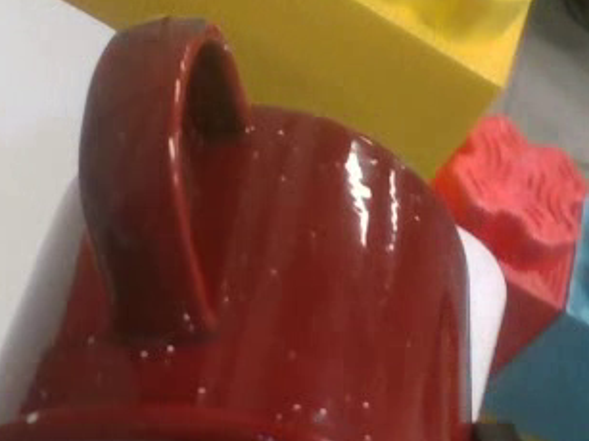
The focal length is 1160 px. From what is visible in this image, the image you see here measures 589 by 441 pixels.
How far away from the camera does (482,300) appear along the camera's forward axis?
0.51 meters

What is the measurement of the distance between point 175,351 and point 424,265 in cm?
5.2

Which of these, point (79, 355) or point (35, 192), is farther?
point (35, 192)

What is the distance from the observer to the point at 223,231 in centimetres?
15.8

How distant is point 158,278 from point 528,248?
780 millimetres

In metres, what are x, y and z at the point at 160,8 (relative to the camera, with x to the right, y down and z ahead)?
(-0.095, -0.149, 0.829)

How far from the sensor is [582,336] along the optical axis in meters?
0.90

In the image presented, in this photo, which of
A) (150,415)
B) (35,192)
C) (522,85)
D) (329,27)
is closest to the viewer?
(150,415)

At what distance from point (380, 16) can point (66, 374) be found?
67.2 cm

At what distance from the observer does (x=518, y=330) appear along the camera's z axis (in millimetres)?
903

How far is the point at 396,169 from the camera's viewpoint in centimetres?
18.6

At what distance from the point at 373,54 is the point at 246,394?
0.69m

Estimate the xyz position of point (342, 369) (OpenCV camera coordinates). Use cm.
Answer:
(0.6, 1.9, 14.4)

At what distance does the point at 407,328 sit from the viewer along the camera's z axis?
160mm

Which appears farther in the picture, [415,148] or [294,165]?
[415,148]

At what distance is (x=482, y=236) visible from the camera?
889 mm

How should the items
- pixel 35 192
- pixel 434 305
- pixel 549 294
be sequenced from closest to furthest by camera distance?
pixel 434 305
pixel 35 192
pixel 549 294

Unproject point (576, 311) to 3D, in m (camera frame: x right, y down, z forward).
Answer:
(0.215, 0.070, 0.892)

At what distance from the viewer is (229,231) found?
15.8cm

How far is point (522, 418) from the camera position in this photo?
0.97m

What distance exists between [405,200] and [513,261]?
72.2cm

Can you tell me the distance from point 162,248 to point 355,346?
0.03 metres
